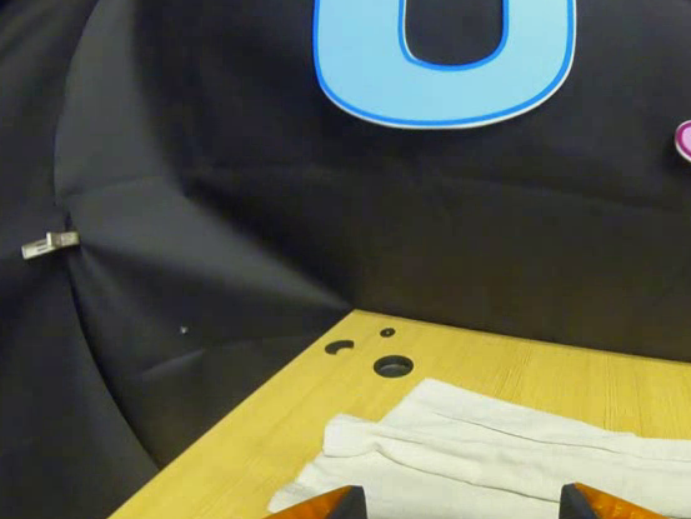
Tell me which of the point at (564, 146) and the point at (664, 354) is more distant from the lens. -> point at (664, 354)
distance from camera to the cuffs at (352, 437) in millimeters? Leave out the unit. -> 368
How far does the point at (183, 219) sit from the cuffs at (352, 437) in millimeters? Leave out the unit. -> 494
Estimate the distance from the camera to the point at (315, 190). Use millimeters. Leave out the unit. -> 553
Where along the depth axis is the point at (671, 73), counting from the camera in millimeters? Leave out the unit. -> 257
